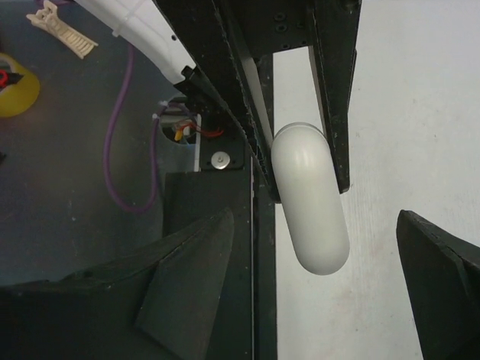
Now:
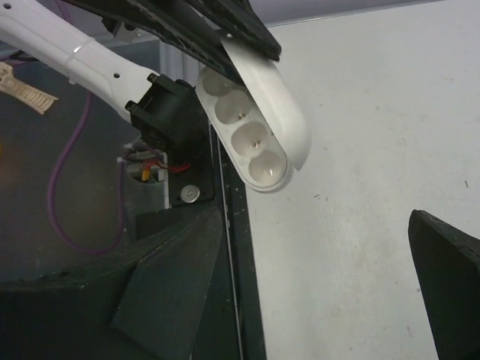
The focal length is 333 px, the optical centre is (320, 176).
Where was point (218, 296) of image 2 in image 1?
[238, 262]
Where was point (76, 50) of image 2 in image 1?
[135, 6]
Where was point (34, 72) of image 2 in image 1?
[75, 14]
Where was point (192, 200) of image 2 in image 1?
[222, 167]
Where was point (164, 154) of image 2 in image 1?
[198, 117]
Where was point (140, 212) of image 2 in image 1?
[170, 171]
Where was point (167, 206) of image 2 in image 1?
[196, 169]
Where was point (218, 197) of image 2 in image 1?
[246, 167]
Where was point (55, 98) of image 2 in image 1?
[95, 44]
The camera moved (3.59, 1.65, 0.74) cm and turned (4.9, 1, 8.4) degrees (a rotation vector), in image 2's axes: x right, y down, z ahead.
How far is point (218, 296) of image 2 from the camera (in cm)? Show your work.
Same point in image 1: (238, 262)
Lens distortion: small
Without the rotation = (238, 262) rotated by (-4.9, -1, -8.4) degrees = (245, 305)
Parallax in x = 245 - 218 = 27 px
Pixels from centre = 245 - 320 = -75 px
Depth = (focal length * move right - pixels from centre * move ahead) / parallax = (333 * 3.59 - (-75) * 0.74) / 27 = (1195.47 - (-55.5)) / 27 = 1250.97 / 27 = 46.3 cm
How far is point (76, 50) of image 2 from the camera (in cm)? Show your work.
Same point in image 1: (135, 6)
Lens distortion: too large to triangulate
Depth by eye: about 38.7 cm
